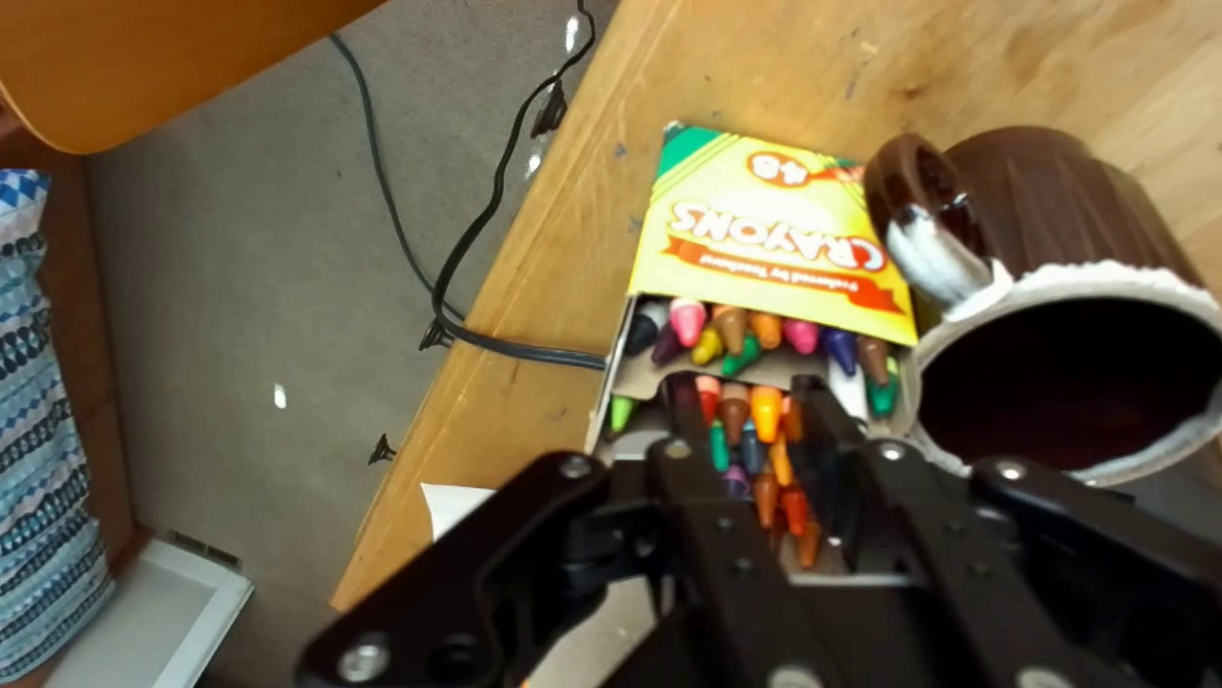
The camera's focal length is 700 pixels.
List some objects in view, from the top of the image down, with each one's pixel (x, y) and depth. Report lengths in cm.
crayon: [687, 317]; 17.1 cm
crayon: [730, 323]; 17.0 cm
crayon: [645, 326]; 18.0 cm
brown ceramic mug: [1066, 326]; 18.9 cm
crayon: [767, 327]; 17.0 cm
crayon: [803, 335]; 16.9 cm
crayon: [840, 345]; 16.8 cm
crayon: [708, 347]; 17.3 cm
crayon: [667, 347]; 17.6 cm
crayon: [873, 353]; 16.7 cm
crayon: [732, 364]; 17.2 cm
crayon: [881, 399]; 16.6 cm
crayon: [766, 401]; 16.9 cm
crayon: [733, 408]; 16.8 cm
crayon: [753, 454]; 16.6 cm
blue patterned fabric: [54, 575]; 200.0 cm

